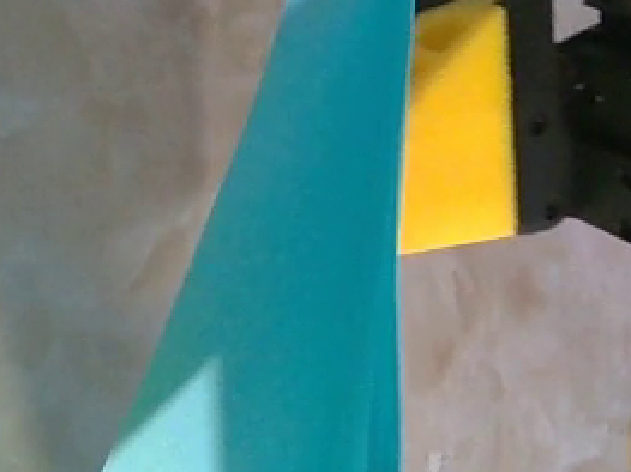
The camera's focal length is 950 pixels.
### What's the camera-distance offset of the spot at column 608, row 353 beyond the spot at column 178, row 80?
0.164 meters

### Estimate the camera's range to the spot at column 97, row 422.
0.185 meters

### Let me know the depth of the spot at column 579, row 25.
0.426 meters

### Checking: how far is the spot at column 195, row 171 from my camera right now?
0.217 meters

